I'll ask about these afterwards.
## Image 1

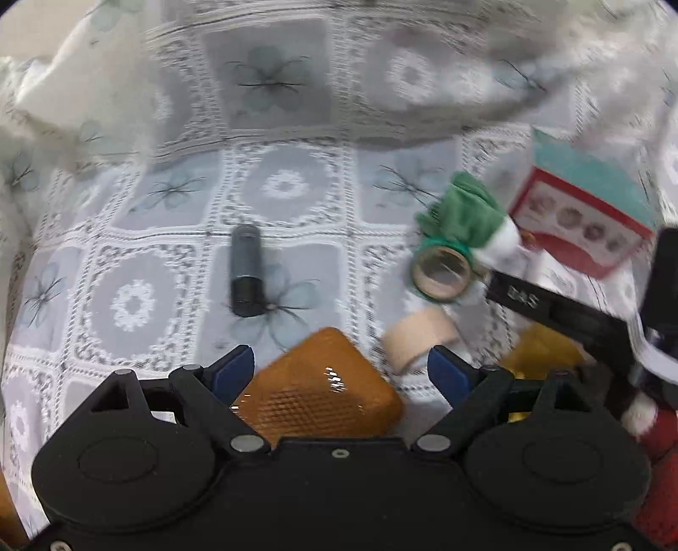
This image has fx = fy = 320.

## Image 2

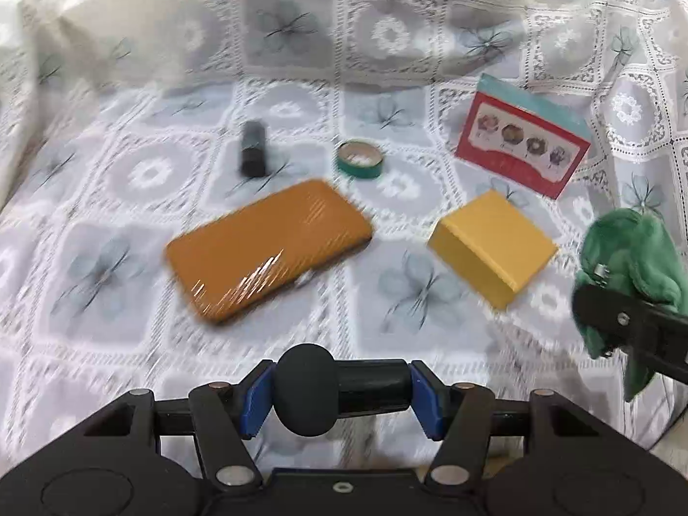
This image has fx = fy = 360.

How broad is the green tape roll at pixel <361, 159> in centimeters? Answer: 4.7cm
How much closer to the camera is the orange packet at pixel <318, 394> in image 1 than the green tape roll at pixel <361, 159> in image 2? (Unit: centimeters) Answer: 16.0cm
